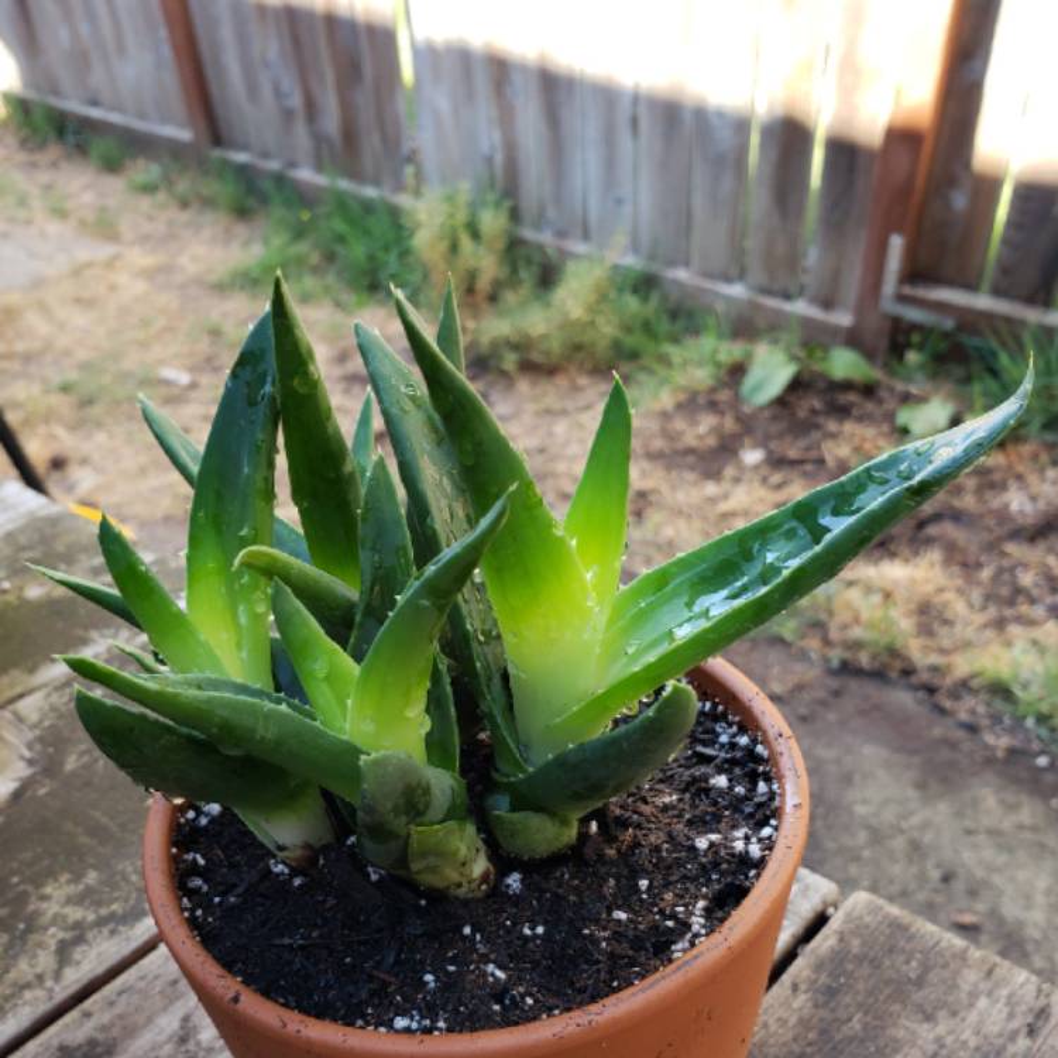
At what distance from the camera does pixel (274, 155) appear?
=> 614.5 centimeters
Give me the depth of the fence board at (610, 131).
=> 464.9 centimeters
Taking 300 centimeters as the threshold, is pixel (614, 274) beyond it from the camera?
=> yes
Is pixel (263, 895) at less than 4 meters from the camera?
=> yes
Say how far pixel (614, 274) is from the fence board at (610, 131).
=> 38.9 centimeters
